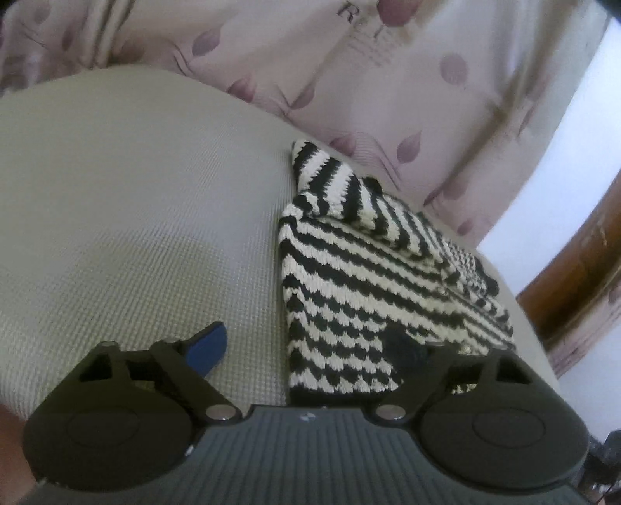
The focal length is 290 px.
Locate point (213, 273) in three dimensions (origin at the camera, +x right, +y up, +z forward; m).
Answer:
(-0.061, -0.010, 0.182)

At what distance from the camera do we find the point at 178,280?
0.162 meters

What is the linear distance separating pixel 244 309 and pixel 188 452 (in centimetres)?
13.4

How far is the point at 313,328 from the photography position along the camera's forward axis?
7.36 inches

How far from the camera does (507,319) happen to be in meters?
0.411

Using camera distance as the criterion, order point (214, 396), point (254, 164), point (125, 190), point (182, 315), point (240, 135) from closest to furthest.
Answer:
point (214, 396), point (182, 315), point (125, 190), point (254, 164), point (240, 135)

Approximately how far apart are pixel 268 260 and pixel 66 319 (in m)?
0.152

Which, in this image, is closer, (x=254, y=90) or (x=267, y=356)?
(x=267, y=356)

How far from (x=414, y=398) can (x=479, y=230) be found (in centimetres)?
84.7

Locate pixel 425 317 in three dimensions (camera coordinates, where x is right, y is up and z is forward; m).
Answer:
(0.124, -0.061, 0.279)

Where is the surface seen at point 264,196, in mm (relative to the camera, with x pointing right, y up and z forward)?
(-43, 63, 286)

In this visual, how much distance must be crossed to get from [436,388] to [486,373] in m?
0.018

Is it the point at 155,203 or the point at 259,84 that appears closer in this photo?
the point at 155,203

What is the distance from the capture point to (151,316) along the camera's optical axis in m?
0.136

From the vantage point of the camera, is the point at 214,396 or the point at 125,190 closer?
the point at 214,396

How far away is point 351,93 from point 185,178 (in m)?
0.440

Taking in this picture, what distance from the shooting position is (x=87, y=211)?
148mm

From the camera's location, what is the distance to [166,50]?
1.447ft

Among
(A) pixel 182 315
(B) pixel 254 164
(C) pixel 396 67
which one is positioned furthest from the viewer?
(C) pixel 396 67

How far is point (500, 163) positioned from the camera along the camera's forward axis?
0.598m

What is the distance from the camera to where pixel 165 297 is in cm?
14.9

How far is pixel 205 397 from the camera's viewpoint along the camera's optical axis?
6.5cm

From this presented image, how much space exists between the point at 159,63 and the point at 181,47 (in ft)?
0.197
